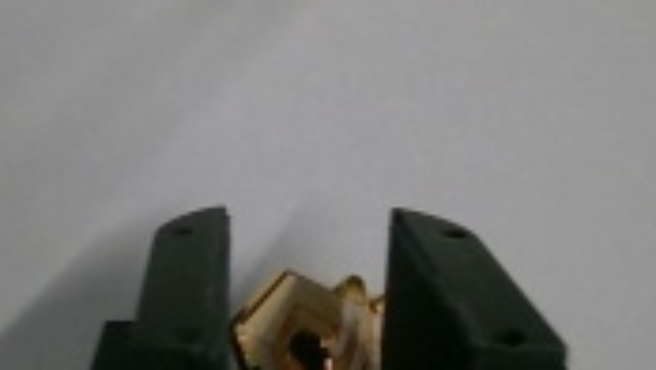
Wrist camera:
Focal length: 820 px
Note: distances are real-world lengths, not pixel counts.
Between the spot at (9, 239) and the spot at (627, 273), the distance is 110mm.
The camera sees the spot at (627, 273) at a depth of 157mm.
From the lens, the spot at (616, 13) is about 196mm away.
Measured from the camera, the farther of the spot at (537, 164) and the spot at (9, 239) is the spot at (537, 164).
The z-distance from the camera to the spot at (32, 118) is 122mm.
